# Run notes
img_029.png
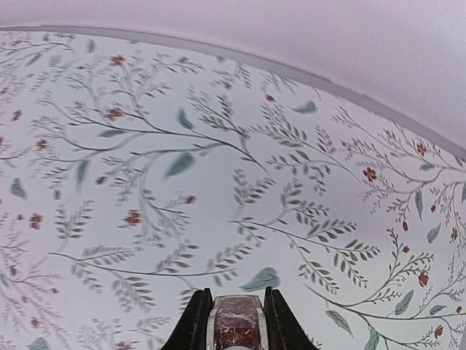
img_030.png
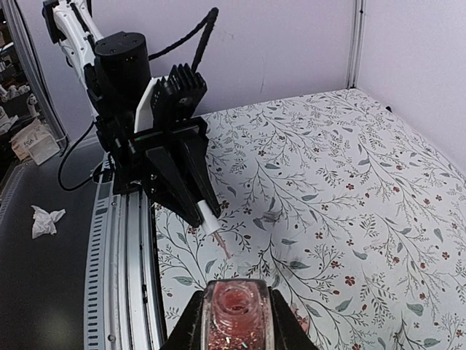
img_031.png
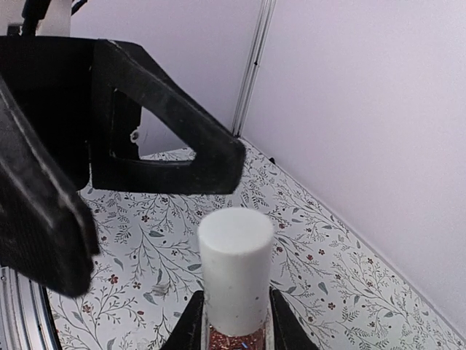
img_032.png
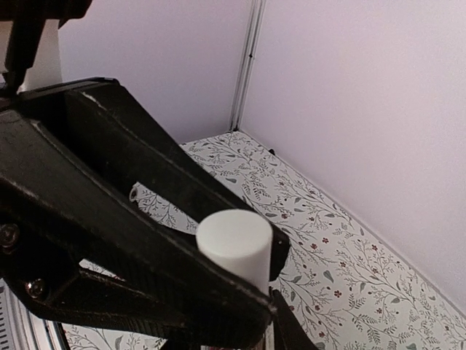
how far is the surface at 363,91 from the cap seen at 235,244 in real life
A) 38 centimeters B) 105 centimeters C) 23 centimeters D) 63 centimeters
D
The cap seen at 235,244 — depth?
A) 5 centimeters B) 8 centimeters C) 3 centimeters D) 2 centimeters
A
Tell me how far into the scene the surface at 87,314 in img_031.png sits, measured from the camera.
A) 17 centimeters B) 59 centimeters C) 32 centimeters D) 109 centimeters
C
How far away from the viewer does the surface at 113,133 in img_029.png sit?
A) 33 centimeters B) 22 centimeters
B
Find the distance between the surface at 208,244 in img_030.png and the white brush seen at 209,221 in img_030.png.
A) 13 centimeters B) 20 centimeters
B
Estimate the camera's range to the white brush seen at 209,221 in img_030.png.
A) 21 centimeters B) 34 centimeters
A
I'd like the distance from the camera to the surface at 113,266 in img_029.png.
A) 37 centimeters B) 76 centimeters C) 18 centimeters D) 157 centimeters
C
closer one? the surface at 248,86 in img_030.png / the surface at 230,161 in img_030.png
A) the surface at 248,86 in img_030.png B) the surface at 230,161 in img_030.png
B
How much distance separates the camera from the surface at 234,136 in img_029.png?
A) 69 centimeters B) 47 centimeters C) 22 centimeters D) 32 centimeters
C
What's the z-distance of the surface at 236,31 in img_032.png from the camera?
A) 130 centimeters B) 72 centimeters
B
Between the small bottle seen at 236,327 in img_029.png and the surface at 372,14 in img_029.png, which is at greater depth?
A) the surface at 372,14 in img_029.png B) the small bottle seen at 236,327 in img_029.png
A
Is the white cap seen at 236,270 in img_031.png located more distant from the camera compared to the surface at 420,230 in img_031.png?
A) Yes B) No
B
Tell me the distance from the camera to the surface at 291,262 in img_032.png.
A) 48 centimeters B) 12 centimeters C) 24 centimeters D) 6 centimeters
A
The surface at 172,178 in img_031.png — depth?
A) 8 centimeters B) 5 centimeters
A
